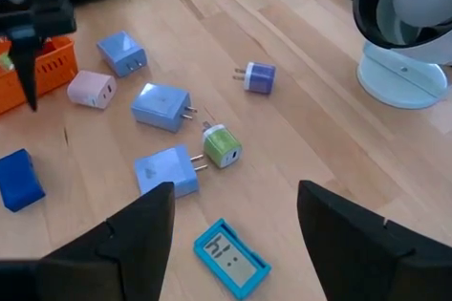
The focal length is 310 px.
horizontal and vertical end effector correction for the blue plug block at (122, 53) ... left: 12.7 cm, up: 2.2 cm
